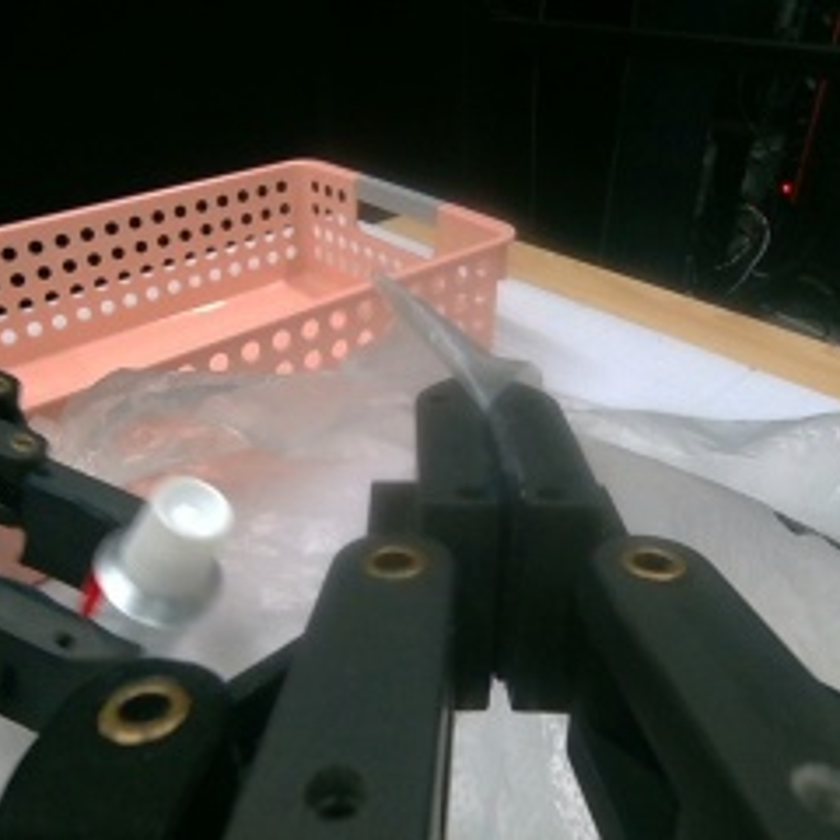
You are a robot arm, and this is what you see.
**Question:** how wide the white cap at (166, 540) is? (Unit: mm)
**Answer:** 26 millimeters

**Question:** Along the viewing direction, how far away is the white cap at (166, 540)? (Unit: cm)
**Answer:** 12.8 centimeters

